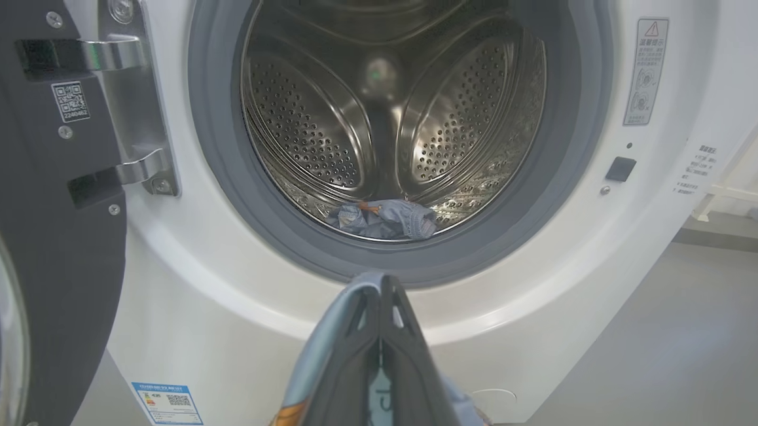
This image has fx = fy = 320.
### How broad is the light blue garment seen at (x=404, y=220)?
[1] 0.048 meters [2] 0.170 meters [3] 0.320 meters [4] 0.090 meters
[1] 0.048 meters

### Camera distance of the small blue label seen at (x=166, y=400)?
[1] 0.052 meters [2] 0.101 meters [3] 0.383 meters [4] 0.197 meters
[3] 0.383 meters

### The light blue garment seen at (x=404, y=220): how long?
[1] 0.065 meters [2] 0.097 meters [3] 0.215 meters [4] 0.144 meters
[4] 0.144 meters

